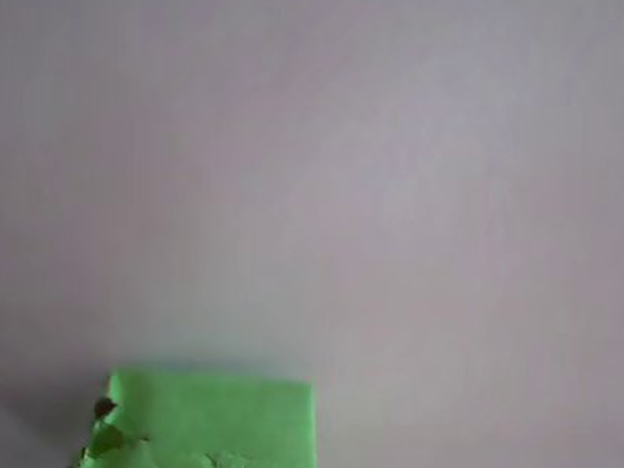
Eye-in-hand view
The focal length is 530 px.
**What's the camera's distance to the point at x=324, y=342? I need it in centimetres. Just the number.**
8.5

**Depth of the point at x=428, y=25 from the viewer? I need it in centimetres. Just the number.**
7.1

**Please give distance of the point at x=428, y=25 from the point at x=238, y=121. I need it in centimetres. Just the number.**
2.6

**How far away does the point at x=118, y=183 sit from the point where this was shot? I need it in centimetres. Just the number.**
7.2

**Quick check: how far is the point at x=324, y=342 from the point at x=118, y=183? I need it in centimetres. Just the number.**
4.0

